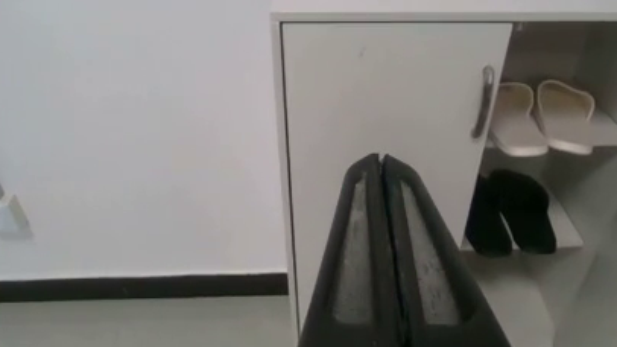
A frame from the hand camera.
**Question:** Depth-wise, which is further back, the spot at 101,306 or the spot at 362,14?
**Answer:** The spot at 101,306

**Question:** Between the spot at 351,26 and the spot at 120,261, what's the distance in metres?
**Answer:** ~0.871 meters

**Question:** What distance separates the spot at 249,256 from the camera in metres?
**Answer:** ~1.161 meters

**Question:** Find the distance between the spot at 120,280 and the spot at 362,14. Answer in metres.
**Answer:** ~0.927 meters

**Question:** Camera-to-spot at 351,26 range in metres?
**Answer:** ~0.526 meters

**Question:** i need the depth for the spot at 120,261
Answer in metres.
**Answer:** ~1.162 meters

